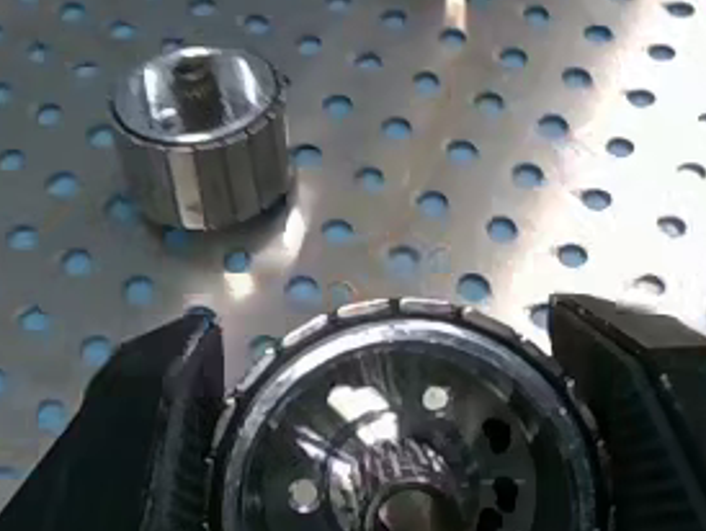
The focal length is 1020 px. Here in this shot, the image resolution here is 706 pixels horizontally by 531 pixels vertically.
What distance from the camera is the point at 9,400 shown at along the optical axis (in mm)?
203

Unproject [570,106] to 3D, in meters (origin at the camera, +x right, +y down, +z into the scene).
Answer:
(0.050, -0.037, 0.238)

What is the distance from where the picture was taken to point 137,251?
22.3 cm

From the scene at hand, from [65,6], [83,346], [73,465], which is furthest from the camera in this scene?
[65,6]

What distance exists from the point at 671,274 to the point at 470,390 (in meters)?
0.137

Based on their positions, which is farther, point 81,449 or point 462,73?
point 462,73

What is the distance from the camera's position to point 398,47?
0.822 ft

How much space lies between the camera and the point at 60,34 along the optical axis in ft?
0.849

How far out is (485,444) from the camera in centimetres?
8.8

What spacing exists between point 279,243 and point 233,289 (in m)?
0.015

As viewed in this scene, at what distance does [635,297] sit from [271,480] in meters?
0.138

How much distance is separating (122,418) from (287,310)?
0.134 meters

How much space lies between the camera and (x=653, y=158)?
0.229 m

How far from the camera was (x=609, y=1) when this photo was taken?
0.834 ft

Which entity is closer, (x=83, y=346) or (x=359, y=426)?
(x=359, y=426)

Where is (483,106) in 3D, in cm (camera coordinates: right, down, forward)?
(3.1, -3.8, 24.1)

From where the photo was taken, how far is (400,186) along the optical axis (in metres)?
0.228
